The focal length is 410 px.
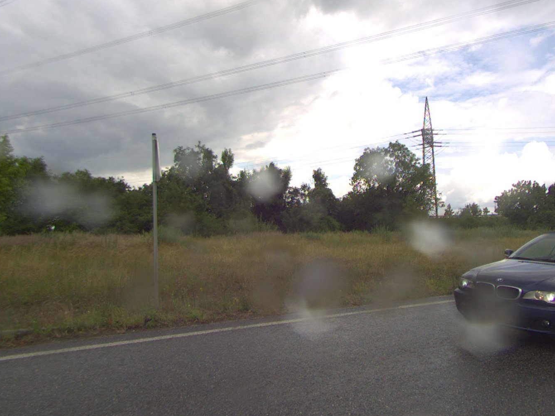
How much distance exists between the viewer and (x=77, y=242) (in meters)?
19.6

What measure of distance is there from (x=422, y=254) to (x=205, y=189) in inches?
1045

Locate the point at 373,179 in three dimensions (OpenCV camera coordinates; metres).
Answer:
(13.86, -3.99, 58.56)

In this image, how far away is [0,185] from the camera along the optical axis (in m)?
13.4

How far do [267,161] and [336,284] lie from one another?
41.9m

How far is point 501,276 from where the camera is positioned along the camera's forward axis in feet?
19.8

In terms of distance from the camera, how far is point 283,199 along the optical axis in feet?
169

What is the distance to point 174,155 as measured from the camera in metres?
43.5

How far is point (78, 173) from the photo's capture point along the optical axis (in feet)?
151

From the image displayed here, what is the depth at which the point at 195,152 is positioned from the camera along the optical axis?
43.8 metres

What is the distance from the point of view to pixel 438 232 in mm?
37355

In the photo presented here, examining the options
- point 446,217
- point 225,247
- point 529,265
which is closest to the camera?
point 529,265

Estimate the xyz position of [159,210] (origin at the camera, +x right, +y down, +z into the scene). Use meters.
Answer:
(-9.65, 0.16, 33.56)

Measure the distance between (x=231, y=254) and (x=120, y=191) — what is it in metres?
29.1

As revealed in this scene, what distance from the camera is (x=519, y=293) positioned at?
222 inches

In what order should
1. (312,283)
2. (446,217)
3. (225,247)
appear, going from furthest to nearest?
1. (446,217)
2. (225,247)
3. (312,283)

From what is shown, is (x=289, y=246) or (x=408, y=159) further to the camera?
(x=408, y=159)

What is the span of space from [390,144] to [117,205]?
3816cm

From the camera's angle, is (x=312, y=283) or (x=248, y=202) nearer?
(x=312, y=283)

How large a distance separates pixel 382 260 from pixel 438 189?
161 ft

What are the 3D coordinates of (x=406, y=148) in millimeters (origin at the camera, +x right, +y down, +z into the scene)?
(18466, -8208, 58344)

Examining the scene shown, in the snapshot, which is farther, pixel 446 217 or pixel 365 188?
pixel 446 217

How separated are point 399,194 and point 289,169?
15840 millimetres
